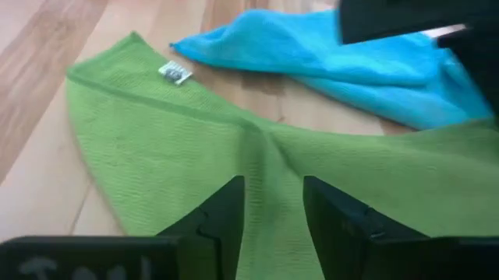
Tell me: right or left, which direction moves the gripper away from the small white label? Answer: right
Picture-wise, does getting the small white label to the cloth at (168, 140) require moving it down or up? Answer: down
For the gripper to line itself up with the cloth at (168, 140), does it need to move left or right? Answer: left
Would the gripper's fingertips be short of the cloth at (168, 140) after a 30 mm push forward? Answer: yes
